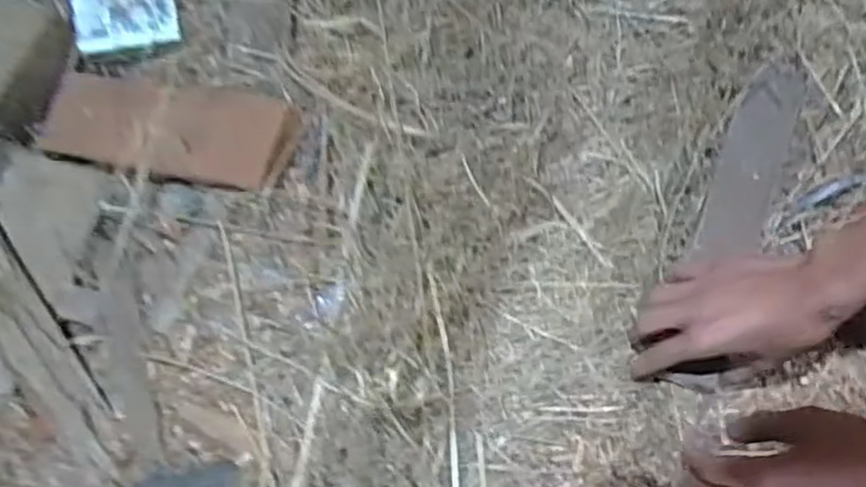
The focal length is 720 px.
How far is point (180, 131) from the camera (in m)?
0.646
